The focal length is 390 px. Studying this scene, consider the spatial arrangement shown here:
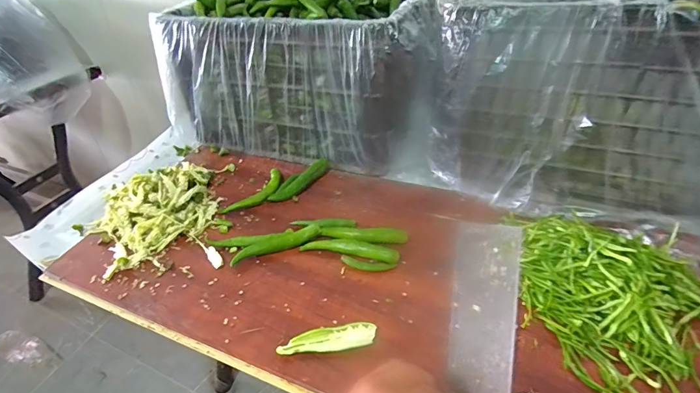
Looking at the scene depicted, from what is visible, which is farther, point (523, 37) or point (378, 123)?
point (378, 123)

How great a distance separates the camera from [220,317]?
18.52 inches

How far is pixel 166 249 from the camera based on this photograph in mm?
566

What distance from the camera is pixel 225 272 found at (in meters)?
0.531

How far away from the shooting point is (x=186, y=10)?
72.4cm

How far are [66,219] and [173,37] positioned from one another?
370 mm

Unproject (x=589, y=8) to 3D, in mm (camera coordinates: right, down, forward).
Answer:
(267, -211, 476)

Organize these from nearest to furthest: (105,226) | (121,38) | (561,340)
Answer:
(561,340) < (105,226) < (121,38)

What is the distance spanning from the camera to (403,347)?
0.443m

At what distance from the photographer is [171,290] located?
50.7 centimetres

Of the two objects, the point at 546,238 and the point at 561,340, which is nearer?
the point at 561,340

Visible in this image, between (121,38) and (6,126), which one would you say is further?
(6,126)

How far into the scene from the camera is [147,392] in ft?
3.685

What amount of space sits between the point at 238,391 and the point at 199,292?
0.761 meters

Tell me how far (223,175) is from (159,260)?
8.75 inches

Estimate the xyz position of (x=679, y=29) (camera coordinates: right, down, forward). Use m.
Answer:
(0.339, -0.173, 0.449)

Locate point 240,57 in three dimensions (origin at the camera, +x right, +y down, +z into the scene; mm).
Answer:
(-188, -234, 649)

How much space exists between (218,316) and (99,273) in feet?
0.684

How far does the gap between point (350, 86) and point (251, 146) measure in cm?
26.8

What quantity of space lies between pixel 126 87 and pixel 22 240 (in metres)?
0.961

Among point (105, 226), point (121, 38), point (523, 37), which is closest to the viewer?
point (523, 37)

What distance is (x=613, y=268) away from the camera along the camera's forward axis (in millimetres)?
460

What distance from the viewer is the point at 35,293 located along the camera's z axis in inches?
53.79
